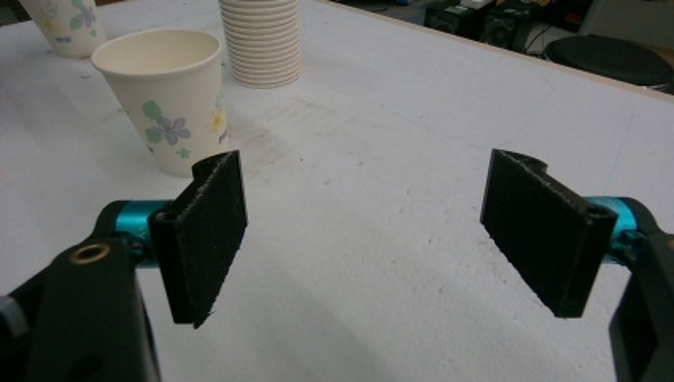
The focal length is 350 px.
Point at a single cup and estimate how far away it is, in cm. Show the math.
Pixel: (167, 99)
Endpoints: (130, 120), (220, 62)
Size in pixels = sqrt((220 - 130)^2 + (120 - 62)^2) = 107 px
Physical size: about 6.6 cm
Distance = focal length * physical size / size in pixels = 350 * 6.6 / 107 = 21.6 cm
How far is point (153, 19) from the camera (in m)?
0.483
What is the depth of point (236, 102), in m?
0.318
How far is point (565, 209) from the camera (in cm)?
7.4
